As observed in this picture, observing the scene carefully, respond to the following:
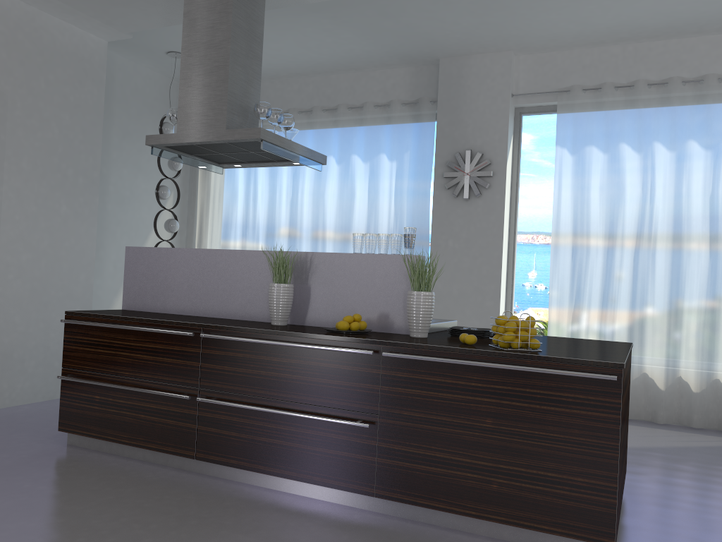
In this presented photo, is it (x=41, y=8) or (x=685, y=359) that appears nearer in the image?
(x=41, y=8)

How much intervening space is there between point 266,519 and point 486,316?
3.75 meters

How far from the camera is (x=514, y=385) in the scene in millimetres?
2781

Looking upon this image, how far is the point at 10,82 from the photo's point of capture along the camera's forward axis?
4.86 meters

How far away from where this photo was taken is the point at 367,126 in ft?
22.6

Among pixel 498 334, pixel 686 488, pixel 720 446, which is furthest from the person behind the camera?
pixel 720 446

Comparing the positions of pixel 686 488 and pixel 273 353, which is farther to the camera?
pixel 686 488

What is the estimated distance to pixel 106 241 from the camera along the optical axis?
686 centimetres

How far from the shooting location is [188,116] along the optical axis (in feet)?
14.1

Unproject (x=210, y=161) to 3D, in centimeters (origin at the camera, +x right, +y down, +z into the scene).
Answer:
(-121, -88, 501)

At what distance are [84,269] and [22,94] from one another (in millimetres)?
1532

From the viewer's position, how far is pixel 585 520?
8.65 feet

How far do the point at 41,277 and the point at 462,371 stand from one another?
3891 mm

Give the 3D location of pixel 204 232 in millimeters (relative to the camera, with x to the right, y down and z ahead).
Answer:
(-1952, -480, 7816)

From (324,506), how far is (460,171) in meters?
4.04

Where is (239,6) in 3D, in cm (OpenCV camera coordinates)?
(-83, -179, 425)

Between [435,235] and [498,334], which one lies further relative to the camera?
[435,235]

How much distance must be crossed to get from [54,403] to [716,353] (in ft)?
18.6

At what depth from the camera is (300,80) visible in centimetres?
740

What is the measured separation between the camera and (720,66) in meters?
5.56

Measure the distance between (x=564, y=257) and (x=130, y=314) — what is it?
13.1 feet

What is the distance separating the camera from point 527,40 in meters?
5.93

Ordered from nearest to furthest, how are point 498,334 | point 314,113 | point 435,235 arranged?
point 498,334
point 435,235
point 314,113
